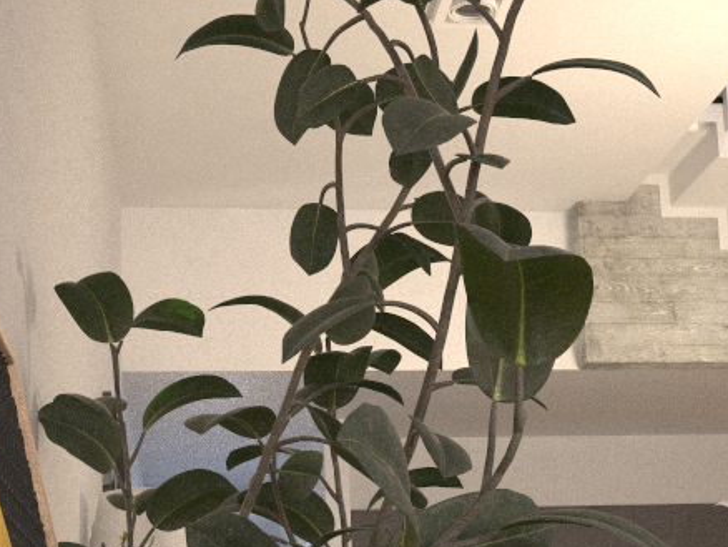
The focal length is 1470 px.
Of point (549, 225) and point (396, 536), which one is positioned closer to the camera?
point (396, 536)

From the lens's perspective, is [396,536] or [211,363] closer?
[396,536]

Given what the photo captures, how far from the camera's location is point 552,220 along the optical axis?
754cm

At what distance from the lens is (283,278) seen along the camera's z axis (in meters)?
7.28

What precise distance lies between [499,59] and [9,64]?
103 centimetres

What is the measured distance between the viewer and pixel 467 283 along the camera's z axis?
142 centimetres

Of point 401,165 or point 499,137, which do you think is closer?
point 401,165

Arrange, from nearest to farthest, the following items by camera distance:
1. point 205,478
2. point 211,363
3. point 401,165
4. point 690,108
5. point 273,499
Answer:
point 401,165 < point 273,499 < point 205,478 < point 690,108 < point 211,363

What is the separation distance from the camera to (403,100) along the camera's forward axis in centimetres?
179

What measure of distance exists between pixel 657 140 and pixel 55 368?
12.9 feet

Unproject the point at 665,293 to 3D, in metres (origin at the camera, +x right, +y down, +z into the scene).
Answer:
(1.50, 0.10, 7.30)

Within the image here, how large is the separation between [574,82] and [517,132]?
1.77 ft

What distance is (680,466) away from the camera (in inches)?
362

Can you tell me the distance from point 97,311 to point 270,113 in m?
3.45

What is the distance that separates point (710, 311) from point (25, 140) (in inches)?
200

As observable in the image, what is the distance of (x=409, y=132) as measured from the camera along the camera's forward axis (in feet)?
5.72

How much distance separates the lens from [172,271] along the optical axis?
723 cm

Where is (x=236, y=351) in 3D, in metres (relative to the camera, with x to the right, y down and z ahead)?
(-0.62, 0.38, 7.15)

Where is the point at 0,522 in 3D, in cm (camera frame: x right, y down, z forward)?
(-31, 21, 125)

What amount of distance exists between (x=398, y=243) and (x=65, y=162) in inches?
57.0

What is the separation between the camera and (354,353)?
247cm

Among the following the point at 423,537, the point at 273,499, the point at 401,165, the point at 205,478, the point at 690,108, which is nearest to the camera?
the point at 423,537

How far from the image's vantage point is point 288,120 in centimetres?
218
